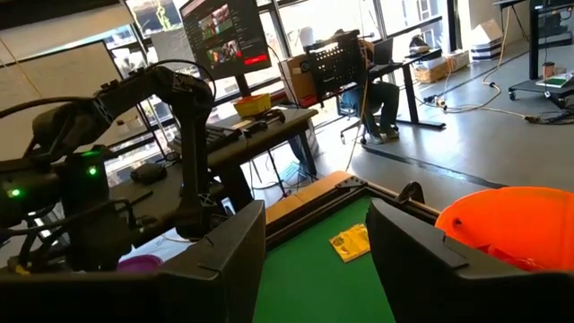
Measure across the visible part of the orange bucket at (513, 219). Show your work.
True span ≈ 8.7 cm
Edge pixels: (504, 187), (504, 252)
Apparent span = 252 − 187 = 65 px
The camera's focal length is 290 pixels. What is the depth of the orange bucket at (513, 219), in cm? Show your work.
Depth = focal length × true span ÷ apparent span = 290 × 8.7 ÷ 65 = 38.8 cm
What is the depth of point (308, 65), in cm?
239.2
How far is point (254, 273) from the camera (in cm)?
8.2
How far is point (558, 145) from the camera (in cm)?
212.8
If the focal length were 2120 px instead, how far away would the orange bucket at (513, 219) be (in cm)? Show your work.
Depth = focal length × true span ÷ apparent span = 2120 × 8.7 ÷ 65 = 283.8 cm
